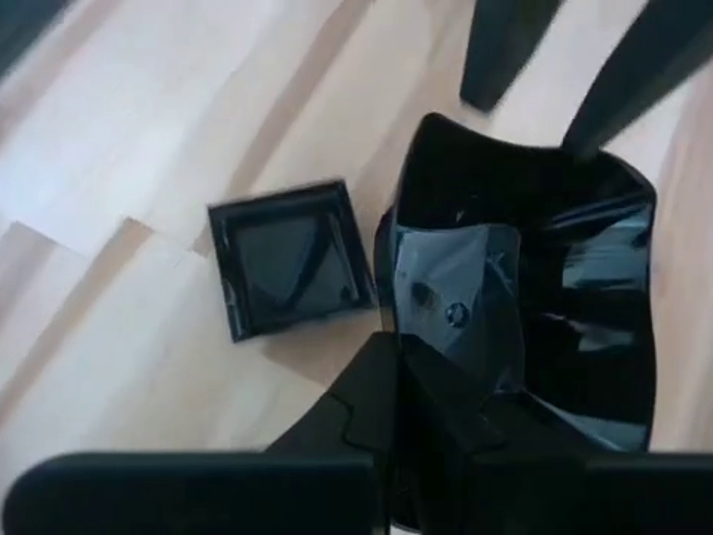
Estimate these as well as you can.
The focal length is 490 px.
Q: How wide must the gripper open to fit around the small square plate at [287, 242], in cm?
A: 6.2
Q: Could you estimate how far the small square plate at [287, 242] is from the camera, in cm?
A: 21.9
